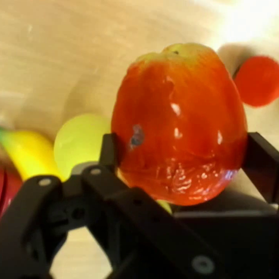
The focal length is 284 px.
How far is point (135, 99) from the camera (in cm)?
13.8
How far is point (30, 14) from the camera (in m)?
0.198
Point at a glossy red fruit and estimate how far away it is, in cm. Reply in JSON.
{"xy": [179, 128], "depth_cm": 12.6}
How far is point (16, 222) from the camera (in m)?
0.089
